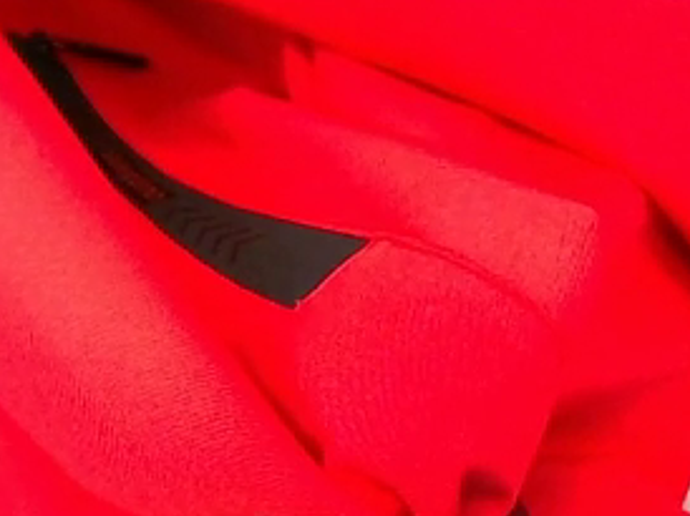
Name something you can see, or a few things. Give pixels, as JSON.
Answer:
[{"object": "jacket", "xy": [449, 398]}]

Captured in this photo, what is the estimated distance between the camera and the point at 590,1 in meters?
0.207

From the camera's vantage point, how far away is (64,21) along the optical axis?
257 mm

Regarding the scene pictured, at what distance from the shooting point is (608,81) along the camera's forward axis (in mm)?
203

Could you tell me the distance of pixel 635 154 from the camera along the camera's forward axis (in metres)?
0.201

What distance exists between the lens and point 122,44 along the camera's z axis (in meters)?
0.253

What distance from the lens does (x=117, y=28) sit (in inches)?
10.02
